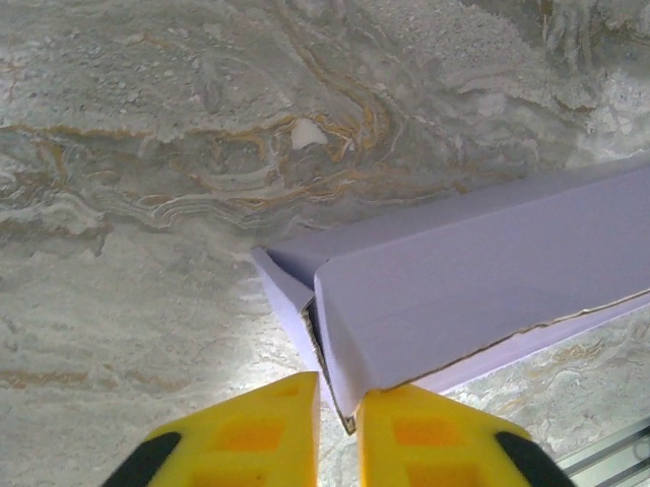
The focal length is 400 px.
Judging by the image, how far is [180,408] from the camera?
0.767ft

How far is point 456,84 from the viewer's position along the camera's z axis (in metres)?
0.265

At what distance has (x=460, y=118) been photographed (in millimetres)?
268

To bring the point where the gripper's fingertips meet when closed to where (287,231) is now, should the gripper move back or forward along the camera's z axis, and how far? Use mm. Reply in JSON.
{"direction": "forward", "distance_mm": 149}

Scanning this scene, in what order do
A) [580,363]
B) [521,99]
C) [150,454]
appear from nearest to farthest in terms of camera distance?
[150,454] < [521,99] < [580,363]

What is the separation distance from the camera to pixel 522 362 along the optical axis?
0.989 feet

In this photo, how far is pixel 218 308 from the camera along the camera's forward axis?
0.235 metres

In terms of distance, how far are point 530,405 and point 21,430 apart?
33.8 cm

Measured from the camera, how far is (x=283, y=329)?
0.810ft

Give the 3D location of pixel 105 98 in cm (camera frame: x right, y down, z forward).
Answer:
(-11.8, -7.7, 20.8)

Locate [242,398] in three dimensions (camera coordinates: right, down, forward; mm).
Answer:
(-17, 29, 76)

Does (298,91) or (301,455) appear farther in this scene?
(298,91)

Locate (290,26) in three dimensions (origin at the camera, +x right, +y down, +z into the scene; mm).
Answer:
(-23, -127, 231)

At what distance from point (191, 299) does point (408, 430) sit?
0.185 meters

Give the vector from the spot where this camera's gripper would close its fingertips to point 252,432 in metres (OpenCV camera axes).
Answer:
(-0.015, -0.001, -0.021)

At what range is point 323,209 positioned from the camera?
0.811ft

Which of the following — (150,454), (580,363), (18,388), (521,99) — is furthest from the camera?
(580,363)

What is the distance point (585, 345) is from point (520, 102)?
20.0 centimetres

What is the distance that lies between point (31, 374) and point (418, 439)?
22.6 centimetres

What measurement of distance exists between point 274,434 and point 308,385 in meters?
0.014

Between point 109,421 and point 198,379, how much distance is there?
52mm

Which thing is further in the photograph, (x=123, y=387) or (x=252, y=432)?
(x=123, y=387)

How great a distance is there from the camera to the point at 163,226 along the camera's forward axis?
22.2 centimetres

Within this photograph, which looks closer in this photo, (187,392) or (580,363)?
(187,392)

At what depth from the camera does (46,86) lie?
0.656ft

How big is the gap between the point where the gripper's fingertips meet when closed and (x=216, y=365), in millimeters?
164

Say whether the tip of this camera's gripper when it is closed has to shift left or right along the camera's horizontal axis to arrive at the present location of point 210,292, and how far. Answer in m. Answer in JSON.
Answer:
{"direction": "left", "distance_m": 0.071}
